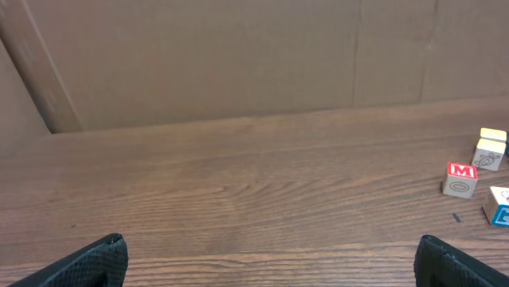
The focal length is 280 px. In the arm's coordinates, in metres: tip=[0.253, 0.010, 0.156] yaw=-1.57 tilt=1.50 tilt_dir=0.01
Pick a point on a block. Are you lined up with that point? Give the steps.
Block: pixel (508, 207)
Going straight down, the gripper lands: below the image
Error right in the image ≈ 0.239 m
Error up in the image ≈ 0.152 m
Image right, in the arm's axes = (cos(yaw), sin(yaw)) = (cos(-1.57), sin(-1.57)) = (0.001, -1.000)
Image up, in the arm's axes = (-sin(yaw), cos(yaw)) = (1.000, 0.001)
Move = error right × image right + error up × image up = 0.239 × (0.001, -1.000) + 0.152 × (1.000, 0.001) = (0.152, -0.239) m
Goal = tip + move = (0.253, 0.010) + (0.152, -0.239) = (0.405, -0.229) m
Length of the move = √(0.152² + (-0.239)²) = 0.283 m
Lined up (within 0.02 m)? 0.283 ≥ 0.02, so no
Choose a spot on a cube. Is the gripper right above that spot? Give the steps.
Cube: pixel (489, 149)
Going straight down, the gripper lands: below the image
Error right in the image ≈ 0.289 m
Error up in the image ≈ 0.256 m
Image right, in the arm's axes = (cos(yaw), sin(yaw)) = (cos(-1.57), sin(-1.57)) = (0.001, -1.000)
Image up, in the arm's axes = (-sin(yaw), cos(yaw)) = (1.000, 0.001)
Move = error right × image right + error up × image up = 0.289 × (0.001, -1.000) + 0.256 × (1.000, 0.001) = (0.256, -0.289) m
Goal = tip + move = (0.253, 0.010) + (0.256, -0.289) = (0.509, -0.279) m
Length of the move = √(0.256² + (-0.289)²) = 0.386 m
Lined up (within 0.02 m)? 0.386 ≥ 0.02, so no
